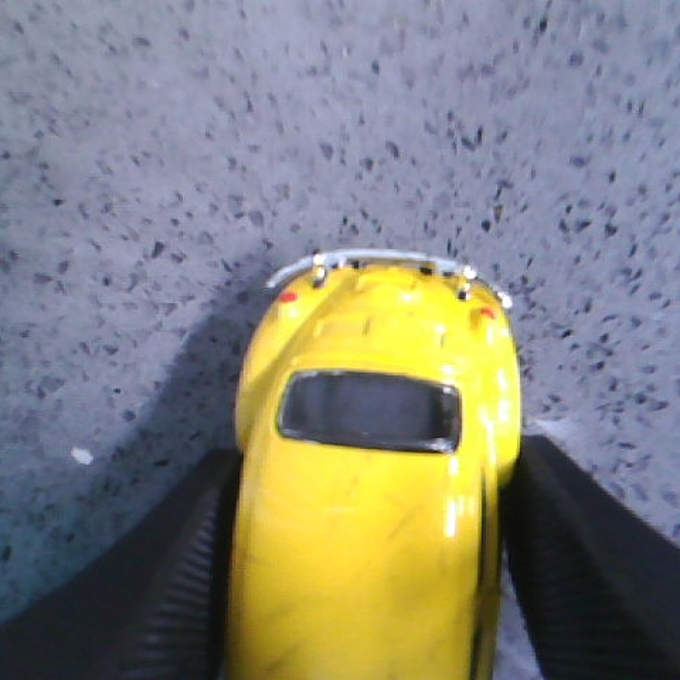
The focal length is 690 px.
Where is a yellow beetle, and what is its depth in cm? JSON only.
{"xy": [380, 393], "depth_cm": 9.5}
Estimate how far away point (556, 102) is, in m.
0.146
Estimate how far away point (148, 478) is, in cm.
15.1
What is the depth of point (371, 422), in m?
0.093
